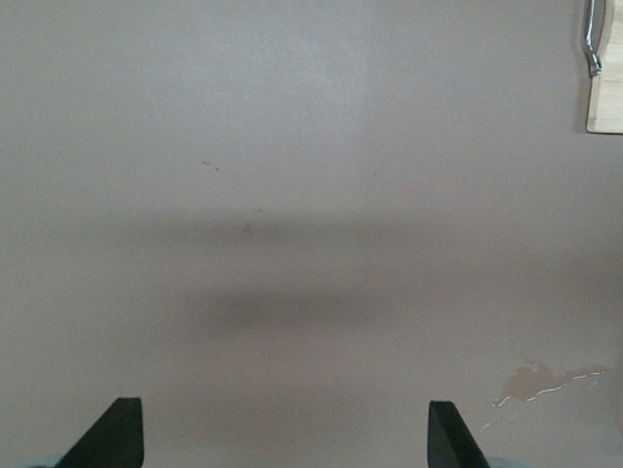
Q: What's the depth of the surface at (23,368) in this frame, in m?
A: 0.556 m
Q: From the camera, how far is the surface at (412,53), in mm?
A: 510 mm
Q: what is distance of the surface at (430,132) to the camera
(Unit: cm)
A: 52.7 cm
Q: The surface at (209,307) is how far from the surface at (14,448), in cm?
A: 29.1 cm
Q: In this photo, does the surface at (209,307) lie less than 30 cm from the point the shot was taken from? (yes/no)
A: no
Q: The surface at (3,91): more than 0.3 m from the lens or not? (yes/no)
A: yes
